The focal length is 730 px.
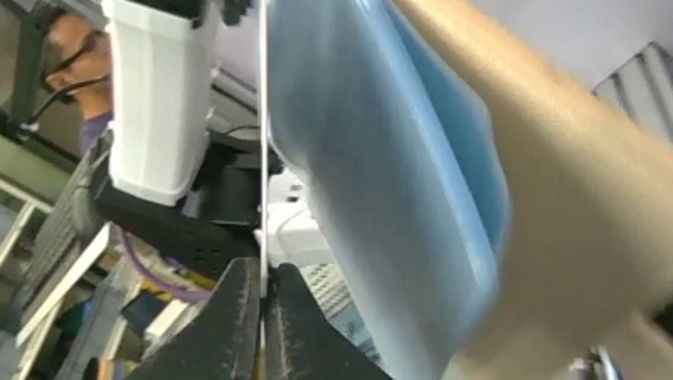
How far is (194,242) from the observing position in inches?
19.87

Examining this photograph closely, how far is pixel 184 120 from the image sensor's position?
0.441m

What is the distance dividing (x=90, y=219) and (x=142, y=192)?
0.196m

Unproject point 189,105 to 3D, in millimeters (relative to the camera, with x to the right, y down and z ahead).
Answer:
(-89, -51, 434)

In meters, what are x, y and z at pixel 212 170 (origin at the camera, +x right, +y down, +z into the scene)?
(-0.092, -0.014, 0.532)

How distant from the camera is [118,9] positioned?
36.9cm

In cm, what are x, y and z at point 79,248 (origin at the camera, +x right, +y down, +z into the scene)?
(-25.6, 5.8, 70.6)

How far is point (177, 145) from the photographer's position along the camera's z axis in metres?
0.456

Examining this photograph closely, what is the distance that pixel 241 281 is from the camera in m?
0.127

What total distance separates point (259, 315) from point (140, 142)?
368mm

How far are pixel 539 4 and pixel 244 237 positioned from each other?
0.390 meters

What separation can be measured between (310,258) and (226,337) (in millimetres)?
429

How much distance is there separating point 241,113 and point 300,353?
0.714 m

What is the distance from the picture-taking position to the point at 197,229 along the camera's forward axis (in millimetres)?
498

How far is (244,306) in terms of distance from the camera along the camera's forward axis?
0.364 ft

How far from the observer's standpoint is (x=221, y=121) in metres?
0.794

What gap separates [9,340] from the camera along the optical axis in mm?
3738
